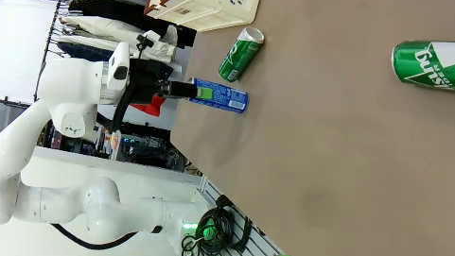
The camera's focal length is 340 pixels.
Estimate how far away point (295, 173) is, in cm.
54.5
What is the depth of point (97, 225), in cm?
95.4
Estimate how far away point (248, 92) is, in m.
0.738
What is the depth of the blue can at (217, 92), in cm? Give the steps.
Real size ≈ 5.1 cm
Edges: (214, 107), (220, 84)
Size in the image = √((220 − 214)² + (107 − 84)²) = 24 px
Depth = focal length × real size ÷ size in the image = 340 × 5.1 ÷ 24 = 72.2 cm
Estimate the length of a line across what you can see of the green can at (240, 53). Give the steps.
Real size ≈ 5.3 cm
Edges: (231, 48), (251, 60)
Size in the image = √((251 − 231)² + (60 − 48)²) = 23 px
